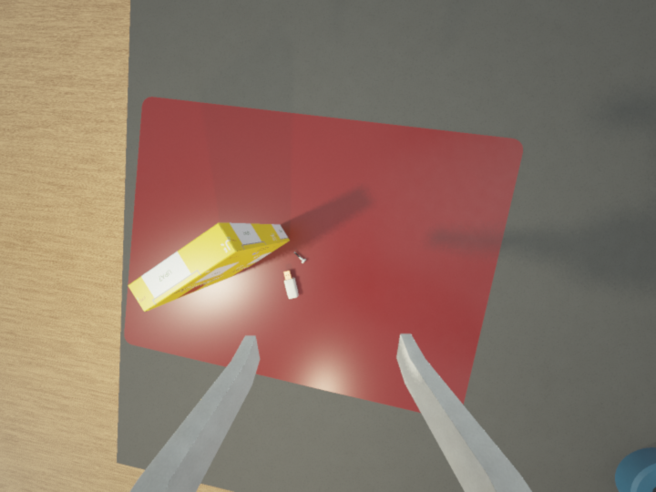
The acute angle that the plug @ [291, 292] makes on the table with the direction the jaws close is 77 degrees.
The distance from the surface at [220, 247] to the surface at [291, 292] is 6.4in.
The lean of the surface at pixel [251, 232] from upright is 0 degrees.
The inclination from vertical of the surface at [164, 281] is 90 degrees.
